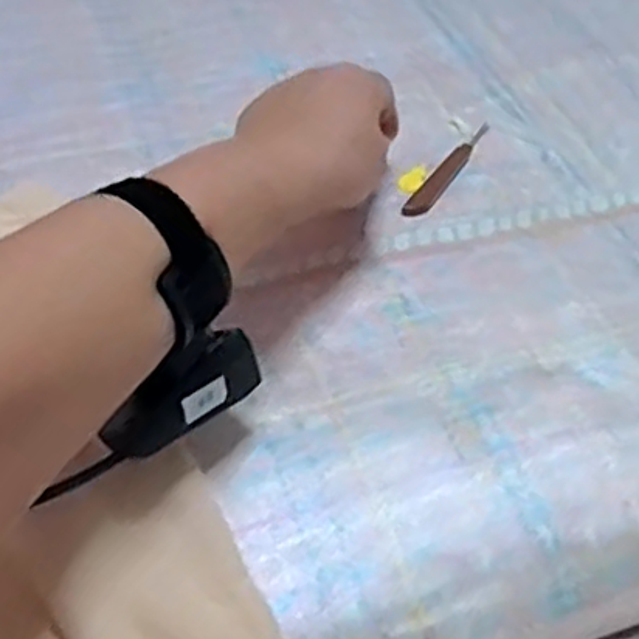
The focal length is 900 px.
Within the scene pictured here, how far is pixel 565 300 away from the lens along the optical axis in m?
0.50

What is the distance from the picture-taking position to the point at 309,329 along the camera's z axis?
47.2 cm

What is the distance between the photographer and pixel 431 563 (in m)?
0.40

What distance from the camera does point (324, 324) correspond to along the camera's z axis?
1.559 feet

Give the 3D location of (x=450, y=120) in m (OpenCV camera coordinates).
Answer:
(0.088, -0.133, 0.605)

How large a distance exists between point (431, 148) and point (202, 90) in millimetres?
165

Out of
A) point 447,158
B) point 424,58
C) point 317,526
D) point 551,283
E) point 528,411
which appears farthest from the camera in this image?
point 424,58

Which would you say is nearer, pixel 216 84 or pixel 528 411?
pixel 528 411

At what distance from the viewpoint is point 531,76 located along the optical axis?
645mm

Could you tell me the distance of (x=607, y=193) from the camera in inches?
22.40

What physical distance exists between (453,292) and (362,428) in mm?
108

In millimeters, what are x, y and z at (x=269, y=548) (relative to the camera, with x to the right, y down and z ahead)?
(-22, 100, 388)

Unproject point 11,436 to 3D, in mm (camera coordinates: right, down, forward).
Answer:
(-91, 35, 264)

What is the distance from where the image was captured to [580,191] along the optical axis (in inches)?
22.32

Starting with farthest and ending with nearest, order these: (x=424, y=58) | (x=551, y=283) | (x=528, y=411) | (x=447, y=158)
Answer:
1. (x=424, y=58)
2. (x=447, y=158)
3. (x=551, y=283)
4. (x=528, y=411)

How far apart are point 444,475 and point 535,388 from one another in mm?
76

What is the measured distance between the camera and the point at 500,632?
388 millimetres

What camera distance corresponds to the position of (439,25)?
690mm

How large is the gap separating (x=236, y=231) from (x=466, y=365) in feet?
0.50

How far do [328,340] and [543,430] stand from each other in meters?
0.12

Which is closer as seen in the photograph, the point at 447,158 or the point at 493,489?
the point at 493,489

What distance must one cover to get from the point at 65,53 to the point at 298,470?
387 mm

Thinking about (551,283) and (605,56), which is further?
(605,56)
